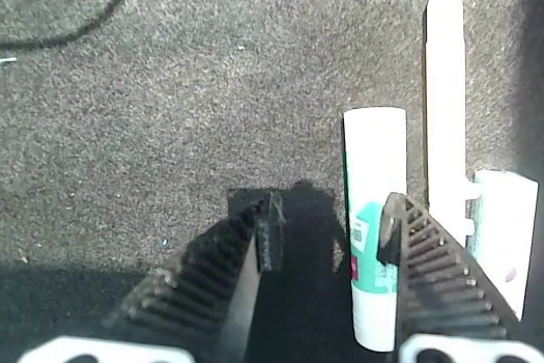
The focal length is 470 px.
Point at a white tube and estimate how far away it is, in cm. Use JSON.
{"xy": [374, 164], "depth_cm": 14.8}
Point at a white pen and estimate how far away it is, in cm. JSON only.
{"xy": [445, 81], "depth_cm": 15.6}
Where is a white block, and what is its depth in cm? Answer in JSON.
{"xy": [510, 217], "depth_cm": 15.6}
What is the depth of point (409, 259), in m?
0.103
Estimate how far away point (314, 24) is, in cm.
16.2
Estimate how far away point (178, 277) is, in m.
0.098
